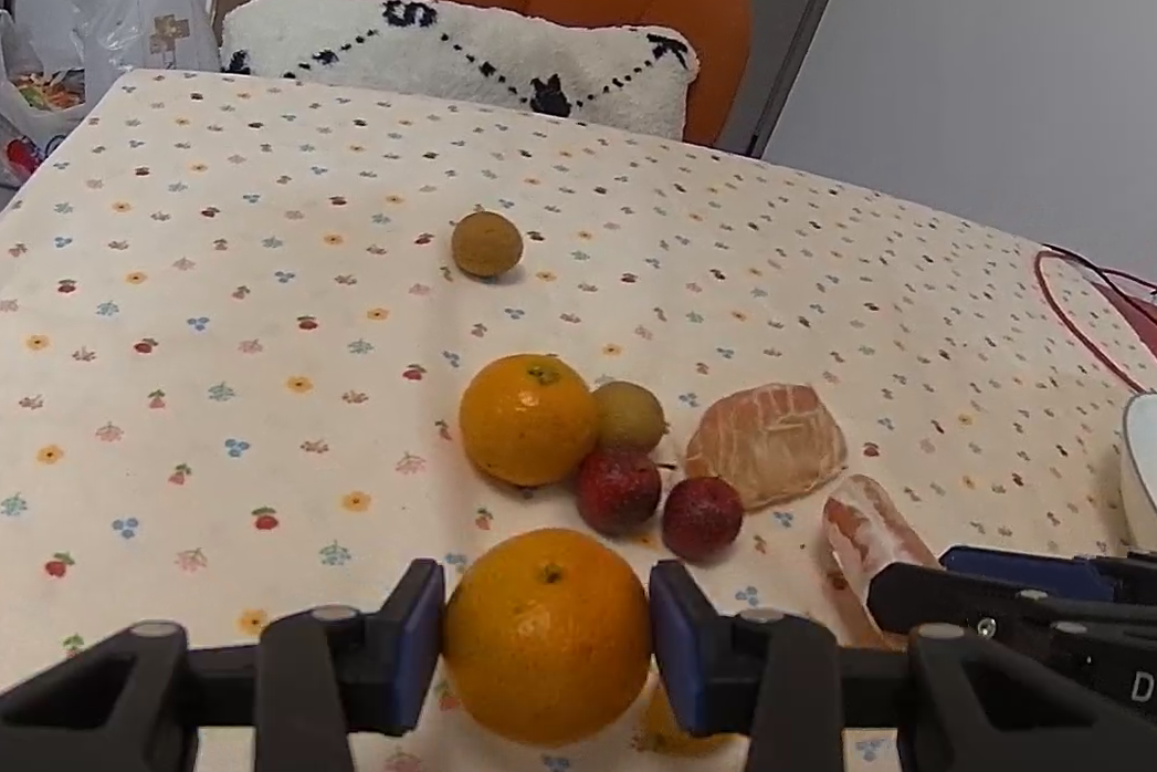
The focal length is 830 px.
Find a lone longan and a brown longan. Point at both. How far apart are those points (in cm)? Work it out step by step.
Lone longan: at (485, 241), depth ≈ 31.3 cm
Brown longan: at (628, 415), depth ≈ 24.9 cm
Offset in the image plane ≈ 8.0 cm
Depth offset = 31.3 - 24.9 = 6.4 cm
Distance = √(offset in the image plane² + depth offset²) = √(8.0² + 6.4²) = 10.2 cm
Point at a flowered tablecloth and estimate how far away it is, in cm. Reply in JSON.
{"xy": [175, 311], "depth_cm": 25.7}
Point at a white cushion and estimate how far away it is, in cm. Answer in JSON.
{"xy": [451, 60], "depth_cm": 69.6}
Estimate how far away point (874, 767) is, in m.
0.194
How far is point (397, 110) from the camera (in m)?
0.429
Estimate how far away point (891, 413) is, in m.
0.330
